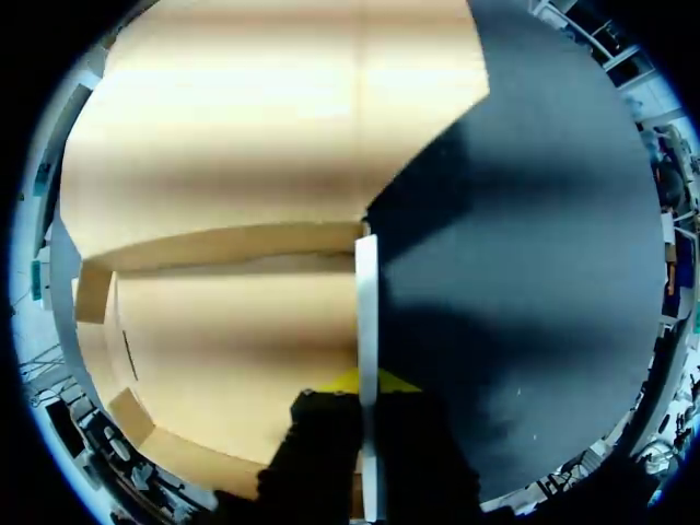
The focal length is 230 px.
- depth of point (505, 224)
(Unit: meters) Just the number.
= 0.10
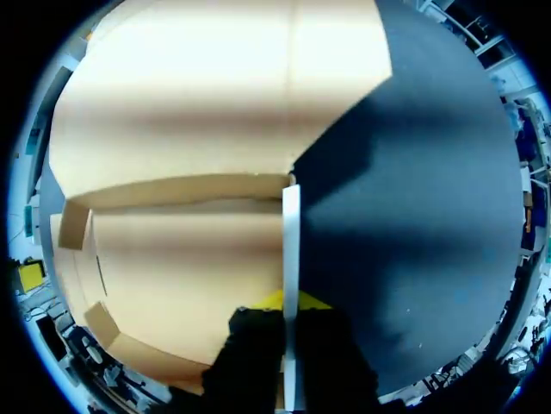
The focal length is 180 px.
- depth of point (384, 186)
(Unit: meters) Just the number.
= 0.10
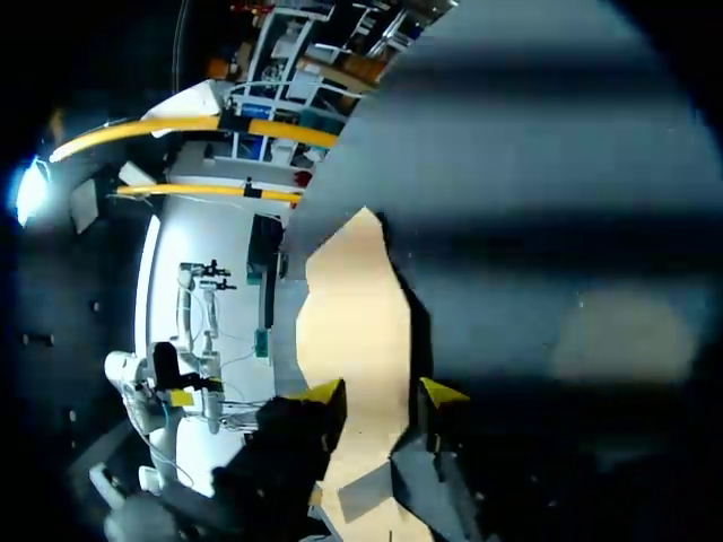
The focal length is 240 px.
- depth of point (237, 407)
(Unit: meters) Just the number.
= 1.65
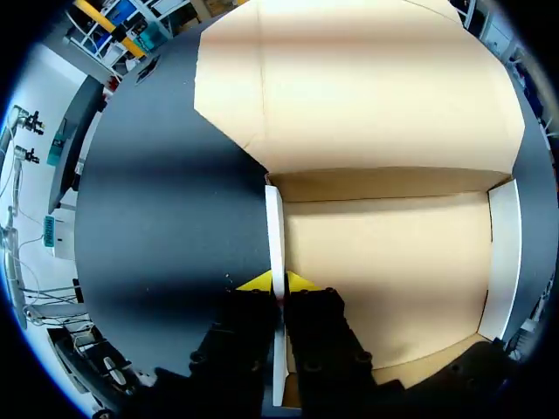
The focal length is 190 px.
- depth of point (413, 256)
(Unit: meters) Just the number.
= 0.09
